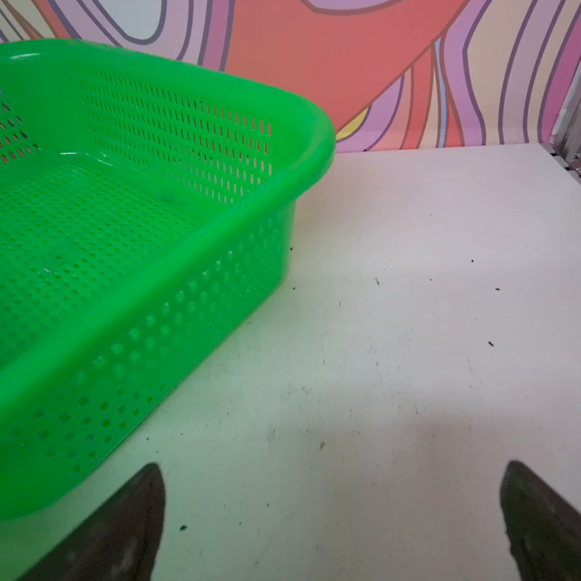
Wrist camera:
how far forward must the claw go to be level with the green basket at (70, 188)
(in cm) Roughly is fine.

Something like 27 cm.

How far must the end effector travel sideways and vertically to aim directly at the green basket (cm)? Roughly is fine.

Needs 23 cm left and 1 cm up to point at the green basket.

